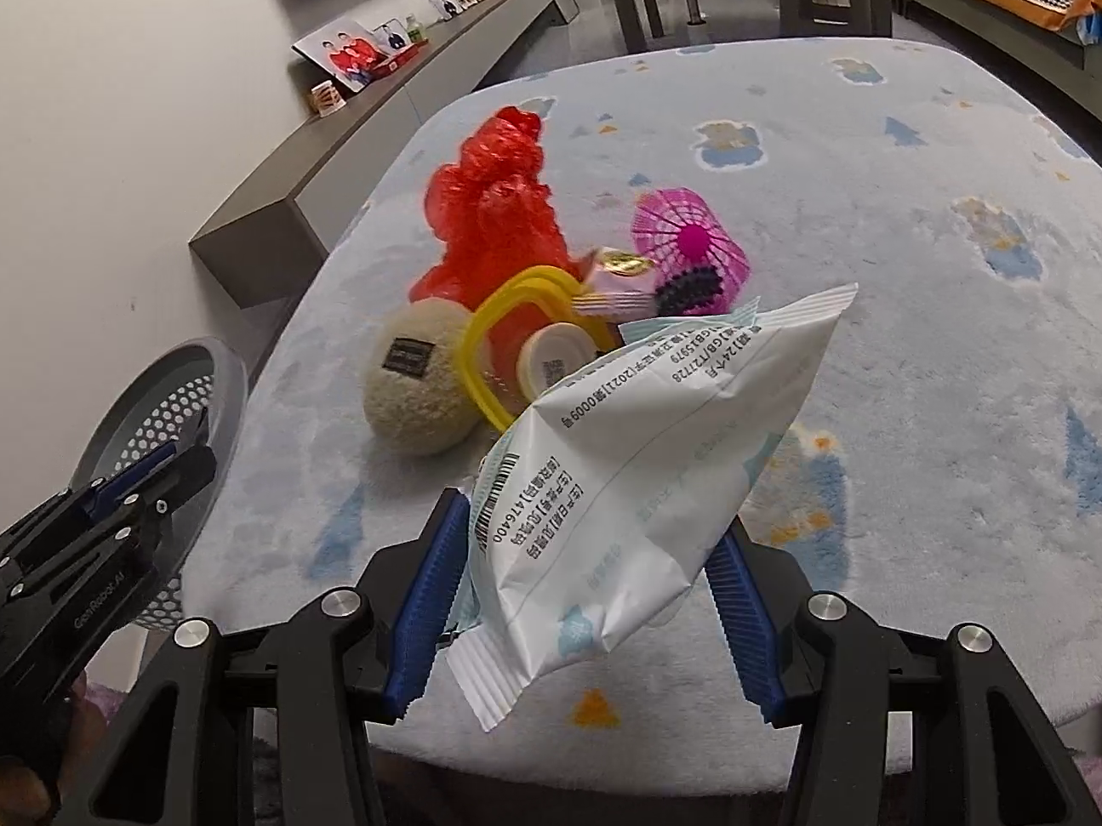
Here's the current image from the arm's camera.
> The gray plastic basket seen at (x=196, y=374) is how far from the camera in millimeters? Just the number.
393
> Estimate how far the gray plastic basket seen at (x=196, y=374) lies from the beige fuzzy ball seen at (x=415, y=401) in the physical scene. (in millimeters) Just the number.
336
